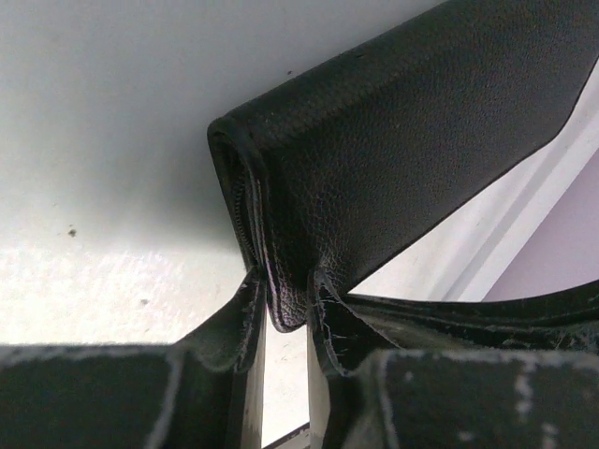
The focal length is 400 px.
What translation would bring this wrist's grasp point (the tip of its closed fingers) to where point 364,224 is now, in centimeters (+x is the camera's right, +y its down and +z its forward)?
(2.9, -1.9, 0.6)

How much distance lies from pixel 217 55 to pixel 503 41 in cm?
12.1

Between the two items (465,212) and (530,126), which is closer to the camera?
(530,126)

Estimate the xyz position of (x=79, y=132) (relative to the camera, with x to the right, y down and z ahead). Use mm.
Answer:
(-47, -20, 85)

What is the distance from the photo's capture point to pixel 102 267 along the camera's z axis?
0.359 feet

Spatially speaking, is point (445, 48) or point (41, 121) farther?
point (445, 48)

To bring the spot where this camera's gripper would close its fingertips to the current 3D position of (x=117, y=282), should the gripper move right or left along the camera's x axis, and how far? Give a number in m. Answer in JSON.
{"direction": "left", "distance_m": 0.049}

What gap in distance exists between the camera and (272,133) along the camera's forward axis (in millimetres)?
106

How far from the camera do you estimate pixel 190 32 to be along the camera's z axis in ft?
0.293

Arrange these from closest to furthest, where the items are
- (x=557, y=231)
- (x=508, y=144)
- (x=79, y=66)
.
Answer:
1. (x=79, y=66)
2. (x=508, y=144)
3. (x=557, y=231)

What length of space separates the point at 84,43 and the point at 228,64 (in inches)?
1.35

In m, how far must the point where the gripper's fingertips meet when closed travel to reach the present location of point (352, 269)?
0.031

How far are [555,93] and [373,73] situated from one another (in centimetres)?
15.8

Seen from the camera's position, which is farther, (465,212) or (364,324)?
(465,212)

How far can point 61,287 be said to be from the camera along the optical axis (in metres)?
0.104

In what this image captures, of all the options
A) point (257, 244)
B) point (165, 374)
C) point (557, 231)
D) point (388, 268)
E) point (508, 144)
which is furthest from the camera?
point (557, 231)

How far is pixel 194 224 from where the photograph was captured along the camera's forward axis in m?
0.125

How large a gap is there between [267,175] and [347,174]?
0.034 metres

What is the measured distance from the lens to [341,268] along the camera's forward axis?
0.523 ft

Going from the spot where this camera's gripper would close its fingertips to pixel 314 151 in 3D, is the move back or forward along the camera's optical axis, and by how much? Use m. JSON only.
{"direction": "back", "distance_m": 0.031}

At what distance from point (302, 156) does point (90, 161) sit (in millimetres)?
55

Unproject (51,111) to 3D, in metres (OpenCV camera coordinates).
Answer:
(-0.050, -0.022, 0.079)

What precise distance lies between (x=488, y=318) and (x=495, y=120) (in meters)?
0.091

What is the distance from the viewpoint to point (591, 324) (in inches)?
5.66

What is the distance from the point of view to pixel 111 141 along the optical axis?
91 mm

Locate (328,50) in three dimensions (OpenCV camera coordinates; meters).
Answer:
(0.009, -0.052, 0.121)

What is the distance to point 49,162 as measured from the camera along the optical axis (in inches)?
3.31
